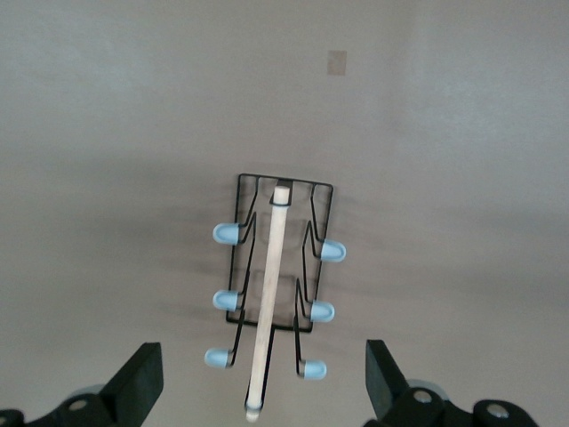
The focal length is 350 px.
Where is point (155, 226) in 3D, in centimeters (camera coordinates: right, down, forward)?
(-19.1, 1.3, 49.7)

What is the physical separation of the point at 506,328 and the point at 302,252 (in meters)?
0.331

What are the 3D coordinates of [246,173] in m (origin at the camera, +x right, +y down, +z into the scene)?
(-0.055, -0.059, 0.472)

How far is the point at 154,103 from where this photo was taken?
1.496 feet

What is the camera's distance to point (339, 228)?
1.601 feet

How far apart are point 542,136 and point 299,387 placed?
506 millimetres

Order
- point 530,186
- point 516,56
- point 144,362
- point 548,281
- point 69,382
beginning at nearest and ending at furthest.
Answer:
point 144,362, point 516,56, point 530,186, point 548,281, point 69,382

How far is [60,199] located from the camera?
492mm

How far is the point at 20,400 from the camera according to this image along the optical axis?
0.575m

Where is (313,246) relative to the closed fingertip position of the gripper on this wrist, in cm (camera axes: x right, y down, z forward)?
(4.7, -2.0, 32.5)

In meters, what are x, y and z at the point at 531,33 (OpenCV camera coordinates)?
(0.300, -0.226, 0.421)

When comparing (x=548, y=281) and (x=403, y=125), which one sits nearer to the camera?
(x=403, y=125)

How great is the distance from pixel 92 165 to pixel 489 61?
0.543 meters

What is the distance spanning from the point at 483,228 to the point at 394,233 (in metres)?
0.124

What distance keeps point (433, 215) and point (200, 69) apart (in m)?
0.370

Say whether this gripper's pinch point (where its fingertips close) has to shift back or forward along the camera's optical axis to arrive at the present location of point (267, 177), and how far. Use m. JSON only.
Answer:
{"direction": "forward", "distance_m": 0.309}

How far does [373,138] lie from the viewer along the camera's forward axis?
1.499 ft

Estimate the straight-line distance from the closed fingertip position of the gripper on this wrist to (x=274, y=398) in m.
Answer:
0.459

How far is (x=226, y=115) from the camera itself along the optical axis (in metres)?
0.457

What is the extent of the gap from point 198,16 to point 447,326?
554 millimetres

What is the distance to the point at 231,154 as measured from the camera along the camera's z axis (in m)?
0.469

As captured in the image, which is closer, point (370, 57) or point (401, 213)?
point (370, 57)

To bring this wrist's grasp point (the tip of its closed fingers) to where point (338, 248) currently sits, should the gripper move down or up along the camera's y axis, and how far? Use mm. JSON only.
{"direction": "up", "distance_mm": 31}

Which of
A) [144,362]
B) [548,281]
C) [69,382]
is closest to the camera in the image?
[144,362]

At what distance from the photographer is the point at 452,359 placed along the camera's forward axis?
0.532m

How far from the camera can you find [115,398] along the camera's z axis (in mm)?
113

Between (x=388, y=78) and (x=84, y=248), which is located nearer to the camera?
(x=388, y=78)
